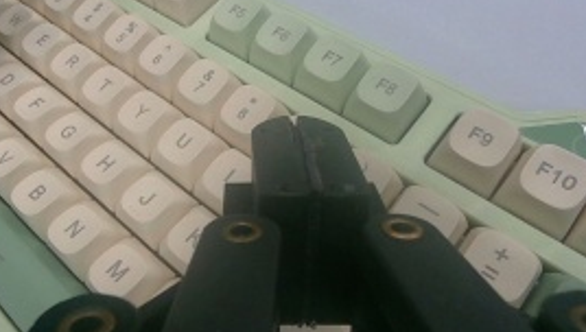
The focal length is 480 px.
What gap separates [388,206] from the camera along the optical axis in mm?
123

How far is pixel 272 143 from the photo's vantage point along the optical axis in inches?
3.25

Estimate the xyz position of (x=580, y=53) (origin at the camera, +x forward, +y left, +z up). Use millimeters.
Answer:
(189, -110, 43)

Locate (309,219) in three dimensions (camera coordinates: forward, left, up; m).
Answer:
(0.070, -0.002, -0.008)

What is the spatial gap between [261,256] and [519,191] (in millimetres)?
82

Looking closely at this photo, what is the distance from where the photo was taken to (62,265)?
12.7 centimetres

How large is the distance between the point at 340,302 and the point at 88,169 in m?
0.09

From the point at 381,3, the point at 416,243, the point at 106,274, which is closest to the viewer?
the point at 416,243

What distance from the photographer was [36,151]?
0.14 meters

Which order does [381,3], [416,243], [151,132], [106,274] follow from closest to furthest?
1. [416,243]
2. [106,274]
3. [151,132]
4. [381,3]

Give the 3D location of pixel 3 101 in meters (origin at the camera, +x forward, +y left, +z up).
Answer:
(0.153, 0.098, 0.022)

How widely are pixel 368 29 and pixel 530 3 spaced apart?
0.225ft

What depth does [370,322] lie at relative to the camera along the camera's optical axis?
70 mm

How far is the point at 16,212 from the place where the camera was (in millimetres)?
134

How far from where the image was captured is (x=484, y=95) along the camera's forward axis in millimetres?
182

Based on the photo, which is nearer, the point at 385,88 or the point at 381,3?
the point at 385,88

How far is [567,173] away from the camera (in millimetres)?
117

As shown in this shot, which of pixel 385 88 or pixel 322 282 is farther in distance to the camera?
pixel 385 88

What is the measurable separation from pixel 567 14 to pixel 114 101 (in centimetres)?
18.2

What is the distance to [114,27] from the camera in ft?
0.53

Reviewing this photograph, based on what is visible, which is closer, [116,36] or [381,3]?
[116,36]

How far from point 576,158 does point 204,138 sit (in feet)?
0.31
